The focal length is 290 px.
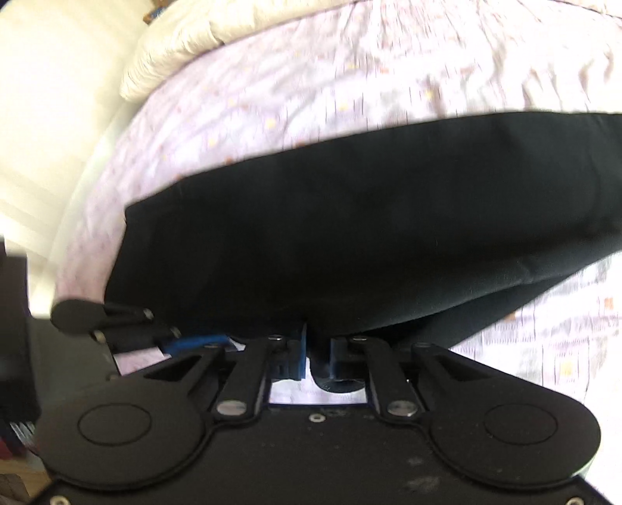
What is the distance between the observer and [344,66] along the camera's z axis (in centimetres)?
28.7

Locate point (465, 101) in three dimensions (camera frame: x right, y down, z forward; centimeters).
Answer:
(13.2, -13.8, 20.8)

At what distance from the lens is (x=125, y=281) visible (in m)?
0.262

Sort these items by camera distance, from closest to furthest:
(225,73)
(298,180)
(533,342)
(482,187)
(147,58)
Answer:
(533,342), (482,187), (298,180), (225,73), (147,58)

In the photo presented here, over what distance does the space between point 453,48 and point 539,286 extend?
0.276 metres

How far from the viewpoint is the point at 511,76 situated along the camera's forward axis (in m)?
0.200

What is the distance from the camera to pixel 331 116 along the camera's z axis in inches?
10.15

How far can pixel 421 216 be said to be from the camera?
18.6 centimetres

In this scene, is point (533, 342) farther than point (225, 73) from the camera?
No

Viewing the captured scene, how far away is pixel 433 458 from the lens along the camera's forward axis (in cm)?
4.1

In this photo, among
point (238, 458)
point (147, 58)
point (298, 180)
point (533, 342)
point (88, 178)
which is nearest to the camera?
point (238, 458)

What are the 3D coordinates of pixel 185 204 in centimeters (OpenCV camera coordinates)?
(-13.9, -5.3, 27.6)

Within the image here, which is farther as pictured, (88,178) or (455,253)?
(88,178)

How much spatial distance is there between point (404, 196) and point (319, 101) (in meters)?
0.157

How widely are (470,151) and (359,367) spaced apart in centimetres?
18.2

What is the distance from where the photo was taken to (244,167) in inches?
10.38

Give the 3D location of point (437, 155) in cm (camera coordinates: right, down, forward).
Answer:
(9.0, -7.6, 19.7)

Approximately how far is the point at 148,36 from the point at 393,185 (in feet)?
2.416

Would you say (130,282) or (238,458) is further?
(130,282)

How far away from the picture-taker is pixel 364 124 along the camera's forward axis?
239 mm

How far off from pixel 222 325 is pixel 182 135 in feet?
0.992

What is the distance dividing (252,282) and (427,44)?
0.330m

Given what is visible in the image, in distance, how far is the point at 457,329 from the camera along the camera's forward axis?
0.148m
